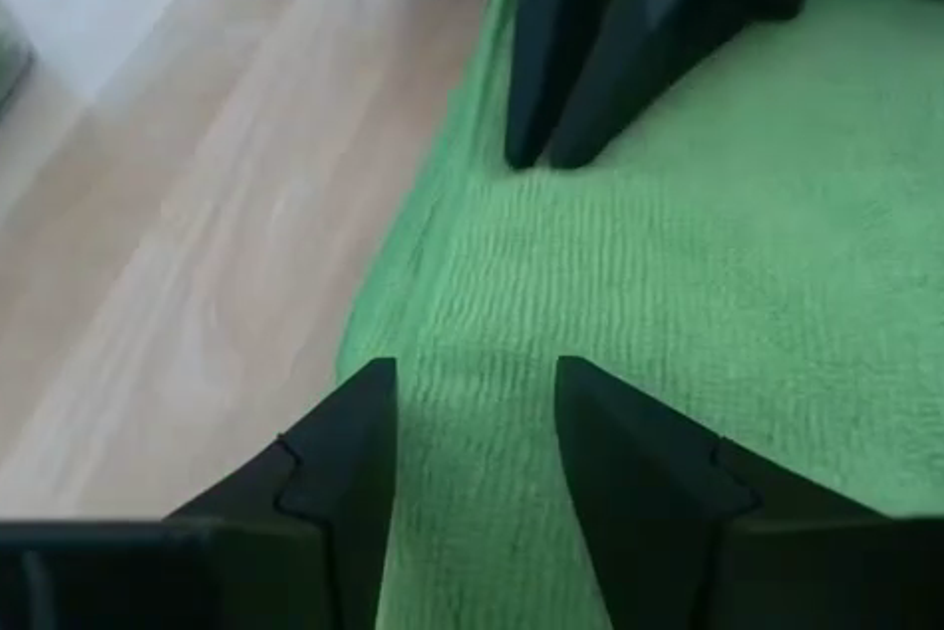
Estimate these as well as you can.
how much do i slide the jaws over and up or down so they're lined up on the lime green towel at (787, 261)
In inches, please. right: 3, then up: 0
